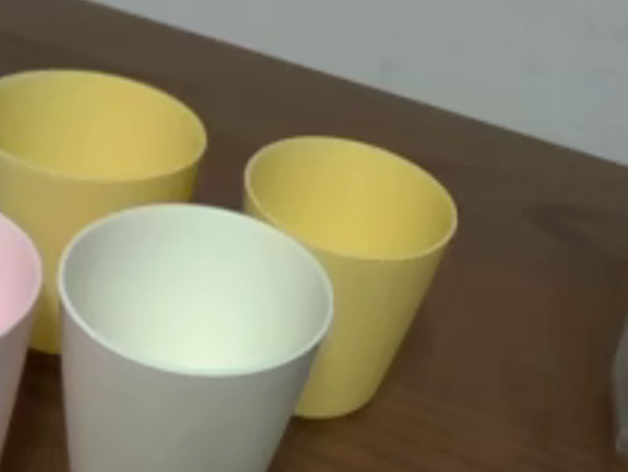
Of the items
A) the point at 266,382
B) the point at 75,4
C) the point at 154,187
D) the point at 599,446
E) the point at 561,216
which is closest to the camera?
the point at 266,382

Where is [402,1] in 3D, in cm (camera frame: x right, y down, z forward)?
(5.7, -14.9, 60.3)

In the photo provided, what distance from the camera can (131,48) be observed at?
612 mm

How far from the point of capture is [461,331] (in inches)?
16.79

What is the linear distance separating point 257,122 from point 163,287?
26.5cm

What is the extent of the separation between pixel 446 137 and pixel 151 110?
27.9 centimetres

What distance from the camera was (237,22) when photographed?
640mm

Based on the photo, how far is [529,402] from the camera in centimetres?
39.2

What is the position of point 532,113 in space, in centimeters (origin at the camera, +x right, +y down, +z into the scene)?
(14.4, -8.1, 61.7)

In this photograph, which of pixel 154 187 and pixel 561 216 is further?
pixel 561 216

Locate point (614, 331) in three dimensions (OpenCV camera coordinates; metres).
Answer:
(0.146, 0.046, 0.450)

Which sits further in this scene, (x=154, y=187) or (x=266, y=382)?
(x=154, y=187)

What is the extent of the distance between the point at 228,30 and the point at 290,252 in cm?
38.1

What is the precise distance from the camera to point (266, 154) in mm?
347

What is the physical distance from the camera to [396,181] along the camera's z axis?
1.171 feet

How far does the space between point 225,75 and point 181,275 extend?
0.318 m

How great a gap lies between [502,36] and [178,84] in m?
0.202

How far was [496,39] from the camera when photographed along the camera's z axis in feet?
1.962

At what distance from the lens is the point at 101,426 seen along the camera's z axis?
26.6 centimetres

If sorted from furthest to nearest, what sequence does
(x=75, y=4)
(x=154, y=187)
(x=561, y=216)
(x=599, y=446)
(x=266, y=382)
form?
(x=75, y=4) > (x=561, y=216) > (x=599, y=446) > (x=154, y=187) > (x=266, y=382)

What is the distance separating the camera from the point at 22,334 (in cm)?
25.6

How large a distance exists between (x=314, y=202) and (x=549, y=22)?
0.288 metres
